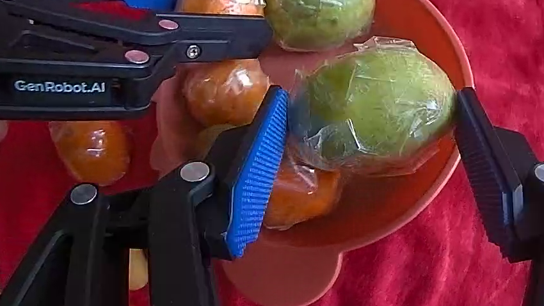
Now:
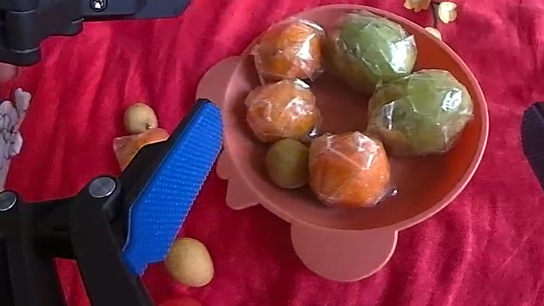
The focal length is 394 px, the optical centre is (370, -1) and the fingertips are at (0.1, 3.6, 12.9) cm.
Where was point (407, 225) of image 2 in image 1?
[358, 244]
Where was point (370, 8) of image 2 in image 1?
out of view
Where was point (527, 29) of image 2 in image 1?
out of view
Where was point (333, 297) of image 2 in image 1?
out of view
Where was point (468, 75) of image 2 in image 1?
[452, 40]
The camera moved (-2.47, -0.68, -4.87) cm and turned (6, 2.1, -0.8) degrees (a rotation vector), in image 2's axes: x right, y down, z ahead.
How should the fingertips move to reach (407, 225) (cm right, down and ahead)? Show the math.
Same point in image 1: (358, 244)
Lens distortion: large, but it has little effect on this depth
Without the rotation = (358, 244) rotated by (-6, -2.1, 0.8) degrees = (338, 306)
Disparity in y = 306 - 225 = 81 px
Pixels from centre = 306 - (-1) = 307 px
Depth = (focal length * move down - pixels from centre * move ahead) / disparity = (394 * (-0.68) - 307 * (-4.87)) / 81 = (-267.92 - (-1495.09)) / 81 = 1227.17 / 81 = 15.2 cm
Right of the camera: about 1.6 cm
Down from the camera: about 9.9 cm
From the fingertips = (right, down, depth) - fingertips = (1.6, 9.9, 15.2) - (0.1, 3.6, 12.9) = (1.5, 6.3, 2.3) cm
Between the fingers? no
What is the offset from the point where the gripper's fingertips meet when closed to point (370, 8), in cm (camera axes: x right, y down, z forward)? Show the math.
Same point in image 1: out of view, so can't triangulate
Depth by eye: about 25.5 cm
Right of the camera = (x - centre x) * depth / focal length = (370 - 370) * 25.5 / 394 = 0.0 cm
Down from the camera = (y - centre y) * depth / focal length = (8 - (-1)) * 25.5 / 394 = 0.6 cm
From the fingertips = (right, down, depth) - fingertips = (0.0, 0.6, 25.5) - (0.1, 3.6, 12.9) = (-0.1, -3.0, 12.6) cm
Between the fingers? no
